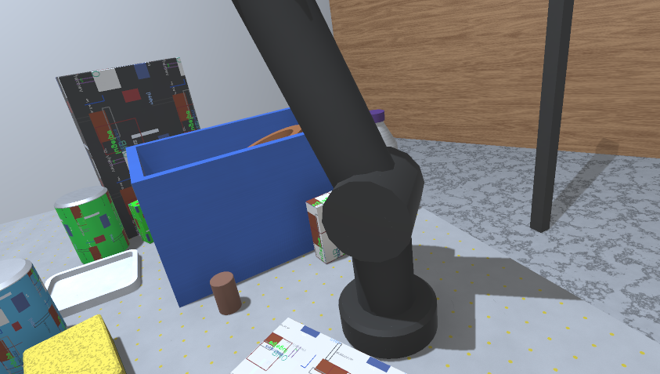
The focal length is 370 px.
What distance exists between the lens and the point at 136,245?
2.066 ft

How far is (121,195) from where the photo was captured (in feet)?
2.07

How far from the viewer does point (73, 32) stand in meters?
2.24

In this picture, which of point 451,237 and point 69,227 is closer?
point 451,237

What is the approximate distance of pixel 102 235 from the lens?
22.56 inches

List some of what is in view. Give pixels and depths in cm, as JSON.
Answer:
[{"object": "cylinder", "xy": [225, 292], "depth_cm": 42.2}, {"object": "can", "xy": [91, 223], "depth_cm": 56.0}, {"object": "tray", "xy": [95, 282], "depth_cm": 53.4}]

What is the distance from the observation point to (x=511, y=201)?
2.40 m

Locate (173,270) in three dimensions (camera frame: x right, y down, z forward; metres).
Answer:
(-0.188, 0.101, 0.442)

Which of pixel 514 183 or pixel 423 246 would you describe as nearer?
pixel 423 246

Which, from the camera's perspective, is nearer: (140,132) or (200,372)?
(200,372)

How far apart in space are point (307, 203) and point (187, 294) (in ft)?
0.62

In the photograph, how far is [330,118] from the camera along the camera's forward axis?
0.28 m

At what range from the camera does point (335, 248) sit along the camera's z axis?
49.9 centimetres

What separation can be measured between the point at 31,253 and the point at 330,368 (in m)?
0.67

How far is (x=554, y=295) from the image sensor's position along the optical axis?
38.9 centimetres

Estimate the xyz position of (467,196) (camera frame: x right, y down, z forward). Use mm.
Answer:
(951, 65, 2552)

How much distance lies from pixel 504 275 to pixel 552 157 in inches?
68.20

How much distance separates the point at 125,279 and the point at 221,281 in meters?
0.20
